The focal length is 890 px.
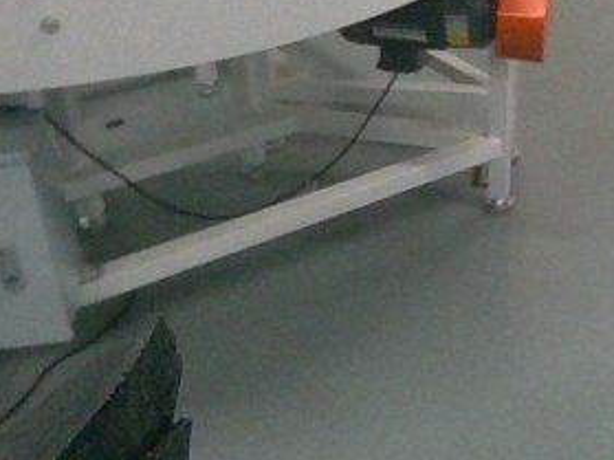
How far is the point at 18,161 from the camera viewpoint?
128.6cm

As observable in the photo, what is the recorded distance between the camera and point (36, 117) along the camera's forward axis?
4.480ft

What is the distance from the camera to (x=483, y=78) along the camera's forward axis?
2011 millimetres

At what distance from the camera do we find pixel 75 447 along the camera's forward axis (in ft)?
0.278

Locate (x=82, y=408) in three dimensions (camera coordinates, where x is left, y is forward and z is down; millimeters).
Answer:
(20, 88, 16)

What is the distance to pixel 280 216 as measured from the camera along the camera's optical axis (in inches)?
65.89

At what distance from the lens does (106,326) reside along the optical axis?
1742 millimetres

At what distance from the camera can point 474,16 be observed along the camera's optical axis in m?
1.501

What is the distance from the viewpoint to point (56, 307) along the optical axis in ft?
4.653

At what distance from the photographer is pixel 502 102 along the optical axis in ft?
5.708
